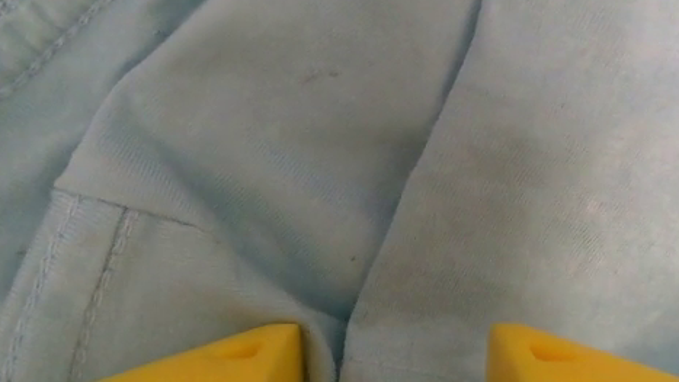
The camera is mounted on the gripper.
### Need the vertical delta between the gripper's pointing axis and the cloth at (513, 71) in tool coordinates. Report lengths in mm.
40 mm up

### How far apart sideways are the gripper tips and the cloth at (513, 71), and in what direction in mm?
20 mm right

